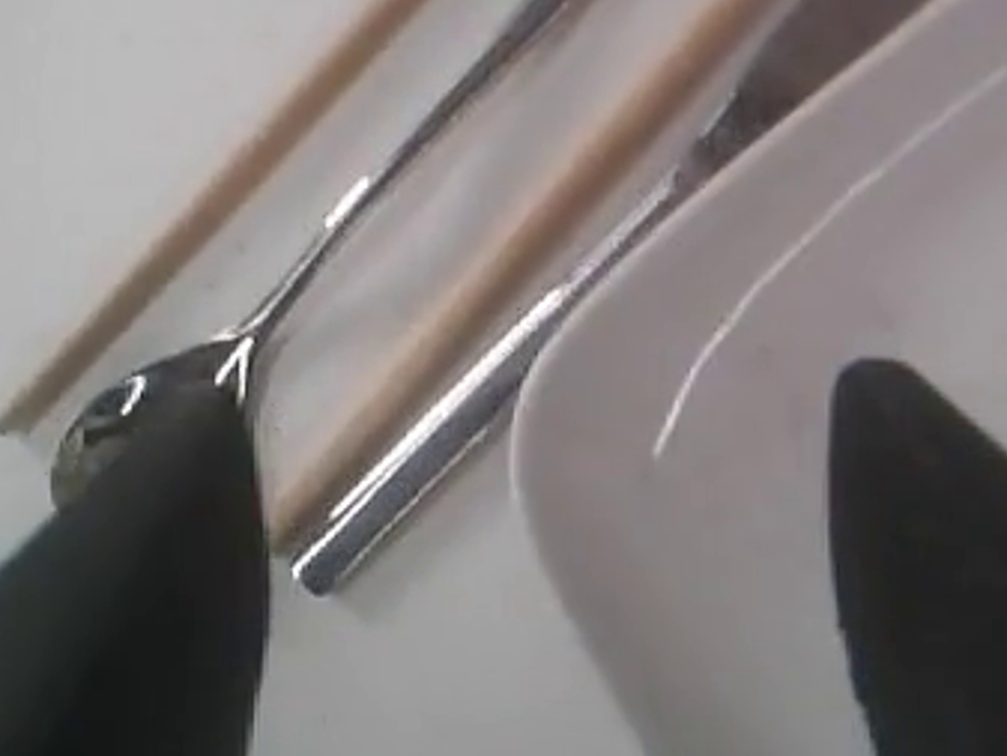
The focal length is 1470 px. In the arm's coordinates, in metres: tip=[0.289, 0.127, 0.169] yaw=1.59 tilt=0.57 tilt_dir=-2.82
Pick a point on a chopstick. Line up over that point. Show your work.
Chopstick: pixel (449, 327)
Where the gripper would land: (657, 512)
Offset right in the picture ≈ -0.041 m
Offset up in the picture ≈ 0.035 m
Picture right, in the arm's axes = (cos(yaw), sin(yaw)) = (cos(1.59), sin(1.59)) = (-0.019, 1.000)
Picture up, in the arm's axes = (-sin(yaw), cos(yaw)) = (-1.000, -0.019)
Move = offset right · picture right + offset up · picture up = -0.041 · (-0.019, 1.000) + 0.035 · (-1.000, -0.019) = (-0.034, -0.042) m
Goal = tip + move = (0.289, 0.127) + (-0.034, -0.042) = (0.255, 0.085) m
Distance to move = √((-0.034)² + (-0.042)²) = 0.054 m
Lined up already (within 0.02 m)? 0.054 ≥ 0.02, so no
